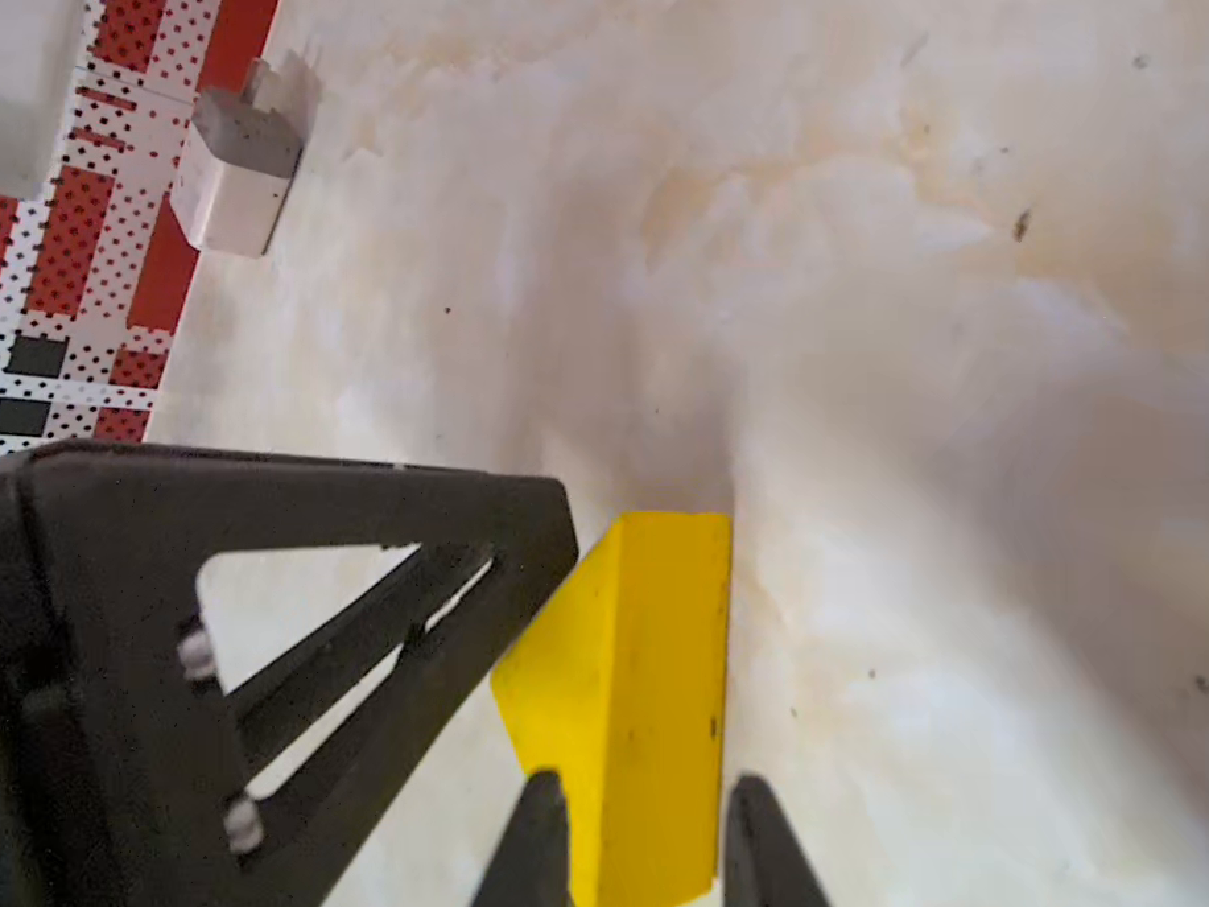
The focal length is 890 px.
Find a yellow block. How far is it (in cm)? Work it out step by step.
Location: (609, 684)
Endpoints: (504, 721), (720, 730)
Size in pixels = √((720 − 504)² + (730 − 721)²) = 216 px
Actual size ≈ 3.7 cm
Depth = focal length × actual size / size in pixels = 890 × 3.7 / 216 = 15.2 cm
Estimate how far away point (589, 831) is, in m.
0.138
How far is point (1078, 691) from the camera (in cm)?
11.7
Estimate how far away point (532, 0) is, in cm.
22.9
